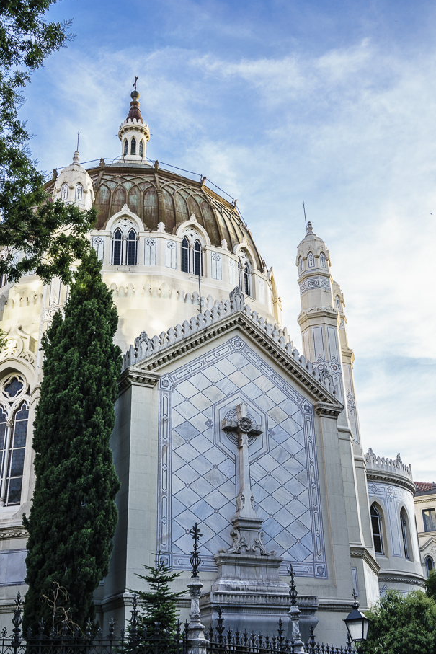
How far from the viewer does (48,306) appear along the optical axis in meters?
25.5

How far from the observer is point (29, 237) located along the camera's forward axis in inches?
641

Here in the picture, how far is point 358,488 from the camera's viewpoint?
98.1 feet

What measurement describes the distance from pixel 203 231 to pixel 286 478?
1437 cm

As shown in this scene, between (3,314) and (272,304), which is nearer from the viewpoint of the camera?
(3,314)

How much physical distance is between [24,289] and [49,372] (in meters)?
10.1

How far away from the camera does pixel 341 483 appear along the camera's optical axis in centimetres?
2465

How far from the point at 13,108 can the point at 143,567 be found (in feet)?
41.7

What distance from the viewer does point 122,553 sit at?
66.0 ft

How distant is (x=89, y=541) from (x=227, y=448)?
6.53 metres

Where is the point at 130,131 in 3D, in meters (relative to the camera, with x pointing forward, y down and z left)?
(43.93, -12.15, 5.47)

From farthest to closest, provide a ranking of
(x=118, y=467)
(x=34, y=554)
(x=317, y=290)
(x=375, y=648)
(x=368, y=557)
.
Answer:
1. (x=317, y=290)
2. (x=368, y=557)
3. (x=118, y=467)
4. (x=34, y=554)
5. (x=375, y=648)

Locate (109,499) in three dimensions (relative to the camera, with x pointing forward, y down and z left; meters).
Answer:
(18.88, 4.66, 2.92)

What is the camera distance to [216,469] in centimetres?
2269

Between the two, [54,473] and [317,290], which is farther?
[317,290]

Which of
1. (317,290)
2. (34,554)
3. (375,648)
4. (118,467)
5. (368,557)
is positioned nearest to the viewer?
(375,648)

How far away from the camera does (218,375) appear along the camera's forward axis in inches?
957

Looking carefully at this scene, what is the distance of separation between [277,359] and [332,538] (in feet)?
21.6

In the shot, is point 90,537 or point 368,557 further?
point 368,557

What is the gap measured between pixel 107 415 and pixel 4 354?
8.32 metres

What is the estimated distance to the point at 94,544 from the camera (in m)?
18.2

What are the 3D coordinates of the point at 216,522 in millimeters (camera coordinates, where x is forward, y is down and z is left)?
(21908, 6142, 45)

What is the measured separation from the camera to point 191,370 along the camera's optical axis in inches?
939
